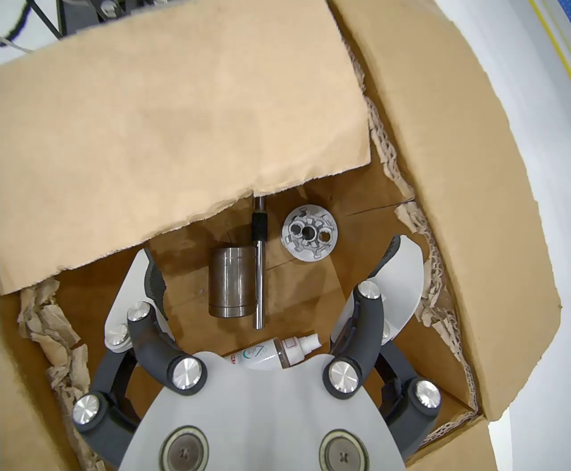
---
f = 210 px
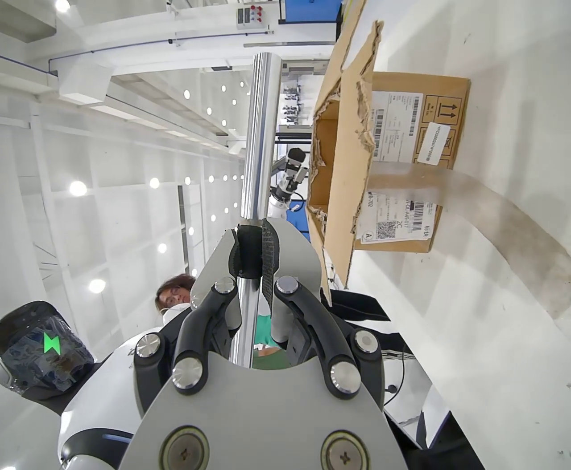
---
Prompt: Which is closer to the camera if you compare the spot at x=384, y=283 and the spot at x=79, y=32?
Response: the spot at x=384, y=283

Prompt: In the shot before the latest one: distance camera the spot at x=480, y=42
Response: 45.1 inches

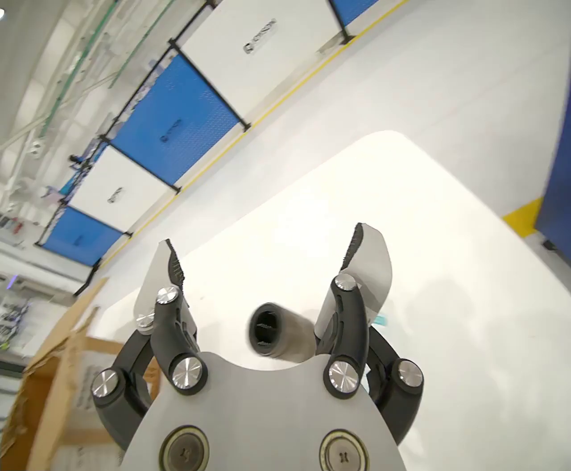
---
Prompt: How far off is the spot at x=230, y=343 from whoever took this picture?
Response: 12.8 inches

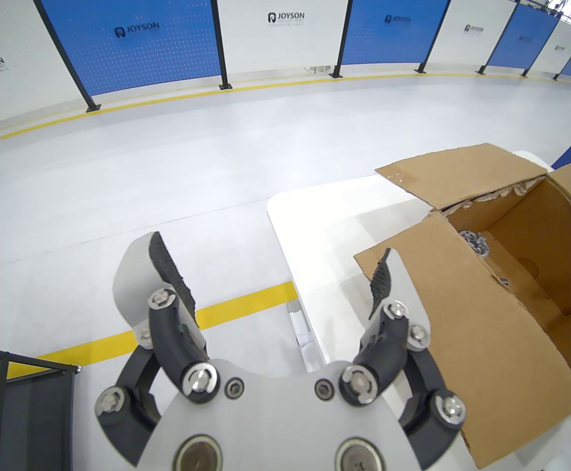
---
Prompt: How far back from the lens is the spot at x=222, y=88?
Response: 92.4 inches

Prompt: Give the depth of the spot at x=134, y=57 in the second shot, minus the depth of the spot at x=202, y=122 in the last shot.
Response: 46.3 inches

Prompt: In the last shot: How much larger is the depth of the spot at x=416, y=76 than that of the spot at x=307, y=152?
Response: 45.4 inches

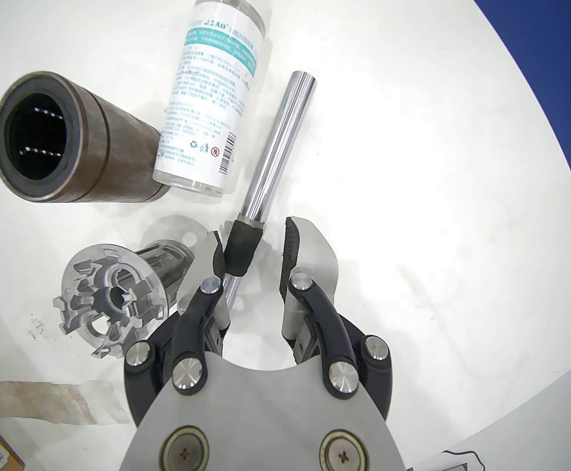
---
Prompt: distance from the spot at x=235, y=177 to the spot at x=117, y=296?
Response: 3.7 inches

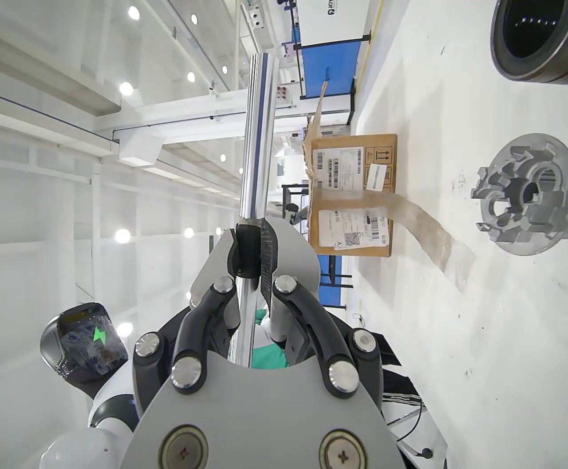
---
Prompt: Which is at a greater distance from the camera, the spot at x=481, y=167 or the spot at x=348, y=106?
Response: the spot at x=348, y=106

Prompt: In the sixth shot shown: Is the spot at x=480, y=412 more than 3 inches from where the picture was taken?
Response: yes

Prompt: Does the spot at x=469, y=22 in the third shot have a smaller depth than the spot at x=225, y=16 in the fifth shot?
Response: no

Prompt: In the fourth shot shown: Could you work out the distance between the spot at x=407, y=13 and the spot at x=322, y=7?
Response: 45.9 inches

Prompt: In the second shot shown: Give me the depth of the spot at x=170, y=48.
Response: 124.1 inches

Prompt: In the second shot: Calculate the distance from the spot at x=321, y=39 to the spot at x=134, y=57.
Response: 118.6 inches

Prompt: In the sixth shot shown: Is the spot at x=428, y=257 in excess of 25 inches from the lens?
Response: no

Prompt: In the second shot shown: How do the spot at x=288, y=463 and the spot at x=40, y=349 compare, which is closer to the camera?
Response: the spot at x=288, y=463

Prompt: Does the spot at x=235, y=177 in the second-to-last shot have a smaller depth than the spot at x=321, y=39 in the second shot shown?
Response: yes

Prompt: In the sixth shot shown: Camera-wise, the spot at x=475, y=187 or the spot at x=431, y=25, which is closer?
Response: the spot at x=475, y=187

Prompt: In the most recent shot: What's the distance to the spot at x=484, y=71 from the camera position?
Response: 6.3 inches

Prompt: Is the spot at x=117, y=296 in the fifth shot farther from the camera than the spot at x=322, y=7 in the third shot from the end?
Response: no

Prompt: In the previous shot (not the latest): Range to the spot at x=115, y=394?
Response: 6.9 inches

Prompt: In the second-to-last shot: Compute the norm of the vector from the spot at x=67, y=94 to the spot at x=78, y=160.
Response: 1.0 inches

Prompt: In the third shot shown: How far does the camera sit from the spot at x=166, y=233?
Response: 106.1 inches

